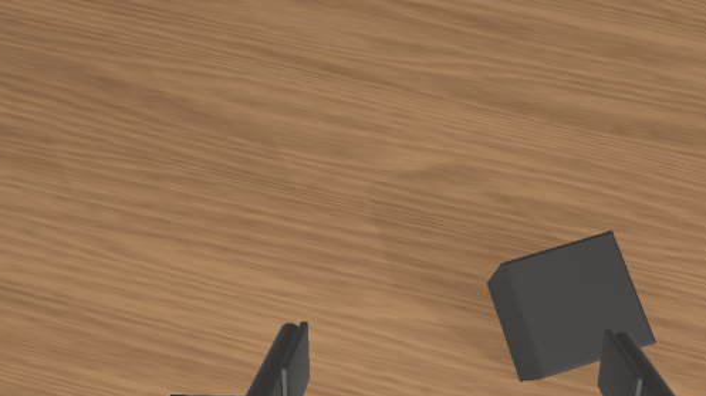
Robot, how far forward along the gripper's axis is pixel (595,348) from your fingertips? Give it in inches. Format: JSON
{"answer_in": 1.5}
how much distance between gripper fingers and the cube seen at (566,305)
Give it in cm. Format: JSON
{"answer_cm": 6.1}
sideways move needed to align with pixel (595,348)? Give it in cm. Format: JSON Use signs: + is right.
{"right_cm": 5.0}
